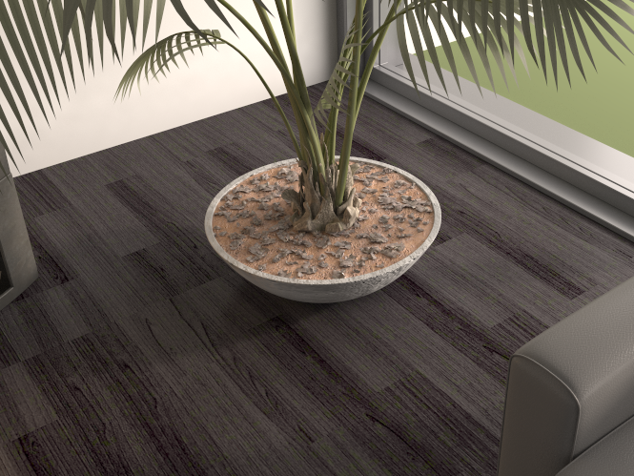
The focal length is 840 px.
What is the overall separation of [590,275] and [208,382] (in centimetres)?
106

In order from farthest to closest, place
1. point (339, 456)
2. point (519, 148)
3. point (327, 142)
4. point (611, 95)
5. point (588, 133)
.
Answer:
point (611, 95) → point (588, 133) → point (519, 148) → point (327, 142) → point (339, 456)

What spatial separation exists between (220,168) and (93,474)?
1268mm

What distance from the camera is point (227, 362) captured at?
206cm

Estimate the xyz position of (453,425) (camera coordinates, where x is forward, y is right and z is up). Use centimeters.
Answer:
(185, 30, -41)

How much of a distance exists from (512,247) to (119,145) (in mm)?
1428

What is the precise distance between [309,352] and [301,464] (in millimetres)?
341

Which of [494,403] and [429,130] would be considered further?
[429,130]

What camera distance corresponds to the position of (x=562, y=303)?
2.18 m

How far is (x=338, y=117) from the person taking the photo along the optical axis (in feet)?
10.2

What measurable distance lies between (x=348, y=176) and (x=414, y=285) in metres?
0.35

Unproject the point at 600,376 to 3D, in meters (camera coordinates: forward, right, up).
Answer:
(1.22, 0.41, -0.20)

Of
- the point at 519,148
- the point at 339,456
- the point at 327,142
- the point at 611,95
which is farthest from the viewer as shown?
the point at 611,95

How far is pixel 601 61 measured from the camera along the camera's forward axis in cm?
348

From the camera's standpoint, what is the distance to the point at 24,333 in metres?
2.18

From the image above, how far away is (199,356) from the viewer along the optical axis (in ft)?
6.83

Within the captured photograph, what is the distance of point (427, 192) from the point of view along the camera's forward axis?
231 cm

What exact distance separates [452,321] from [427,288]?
15 cm

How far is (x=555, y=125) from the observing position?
2970mm

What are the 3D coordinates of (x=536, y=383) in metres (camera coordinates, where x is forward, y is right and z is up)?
(1.24, 0.33, -0.22)

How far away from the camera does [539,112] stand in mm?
3106

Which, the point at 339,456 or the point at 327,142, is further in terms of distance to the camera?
the point at 327,142
